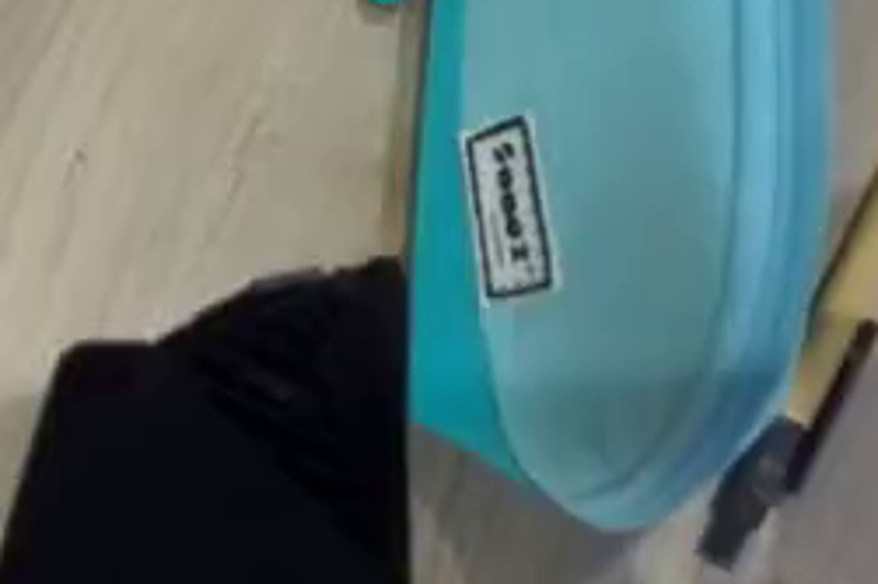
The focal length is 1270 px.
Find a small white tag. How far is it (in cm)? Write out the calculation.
Location: (498, 148)
Opposite edges: (497, 123), (521, 296)
Size in the image = sqrt((521 - 497)^2 + (296 - 123)^2) = 175 px
Physical size: about 3.1 cm
Distance = focal length * physical size / size in the image = 1270 * 3.1 / 175 = 22.5 cm
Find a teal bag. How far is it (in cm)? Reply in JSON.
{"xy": [627, 64], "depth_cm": 20.1}
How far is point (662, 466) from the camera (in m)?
0.206
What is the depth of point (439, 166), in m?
0.244
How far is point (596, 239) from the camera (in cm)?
20.6
